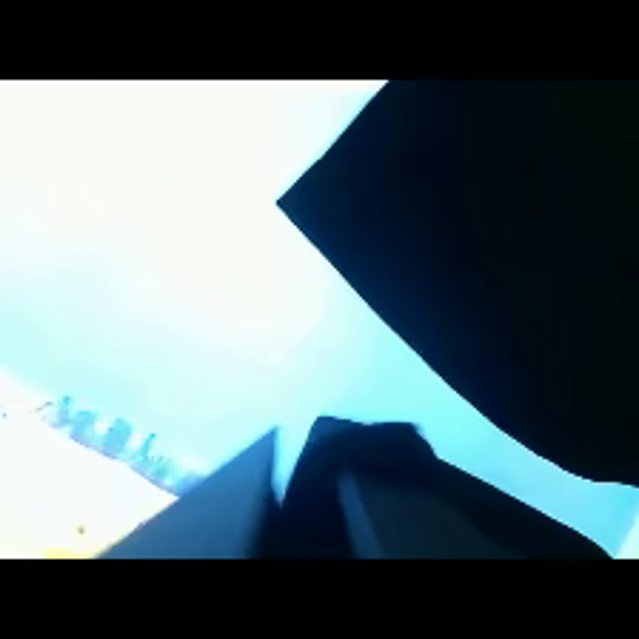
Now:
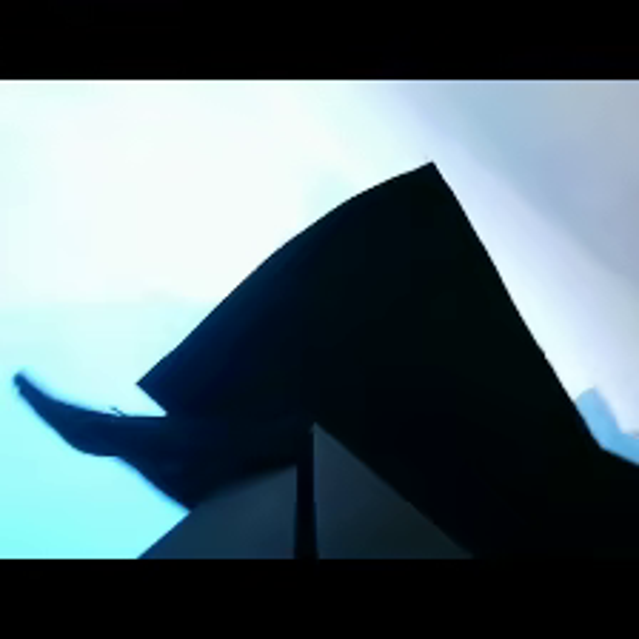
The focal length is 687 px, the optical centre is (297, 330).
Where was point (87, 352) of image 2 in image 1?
[194, 143]
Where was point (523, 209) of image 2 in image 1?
out of view
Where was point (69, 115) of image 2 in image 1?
out of view
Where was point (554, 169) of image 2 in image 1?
out of view
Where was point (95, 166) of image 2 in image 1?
out of view
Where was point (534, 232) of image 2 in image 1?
out of view
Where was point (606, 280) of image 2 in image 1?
out of view
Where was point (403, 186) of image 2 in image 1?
out of view
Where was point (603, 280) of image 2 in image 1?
out of view
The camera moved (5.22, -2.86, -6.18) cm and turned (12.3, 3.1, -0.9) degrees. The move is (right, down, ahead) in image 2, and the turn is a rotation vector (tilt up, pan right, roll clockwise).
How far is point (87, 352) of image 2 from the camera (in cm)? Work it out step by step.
In image 1: (194, 143)
Lens distortion: small
With the camera's turn undone = (194, 143) rotated by (-12.3, -3.1, 0.9) degrees = (161, 292)
Parallax in x = 161 - 87 = 74 px
Pixels from centre = 161 - 297 = -136 px
Depth = (focal length × move right - pixels from centre × move ahead) / parallax = (687 × 5.22 - (-136) × (-6.18)) / 74 = (3586.14 - 840.48) / 74 = 2745.66 / 74 = 37.1 cm
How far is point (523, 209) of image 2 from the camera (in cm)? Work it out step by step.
In image 1: out of view, so can't triangulate
Depth by eye ≈ 46.2 cm
